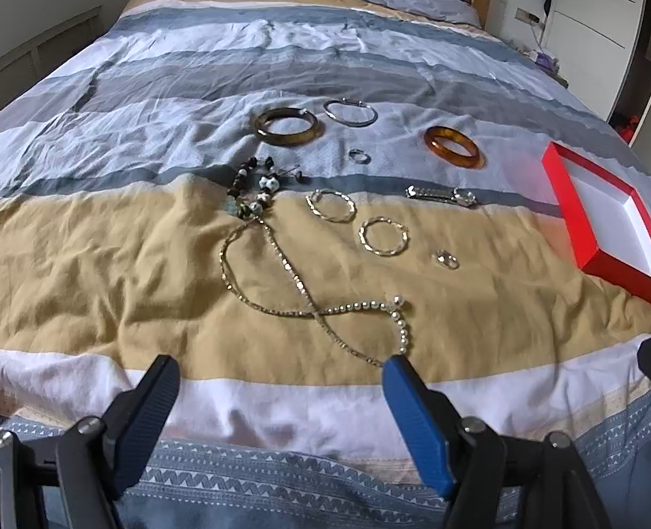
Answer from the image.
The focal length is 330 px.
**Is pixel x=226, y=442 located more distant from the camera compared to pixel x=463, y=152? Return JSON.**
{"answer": false}

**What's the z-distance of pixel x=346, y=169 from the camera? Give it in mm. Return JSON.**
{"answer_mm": 312}

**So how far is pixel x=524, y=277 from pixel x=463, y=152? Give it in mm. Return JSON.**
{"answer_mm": 188}

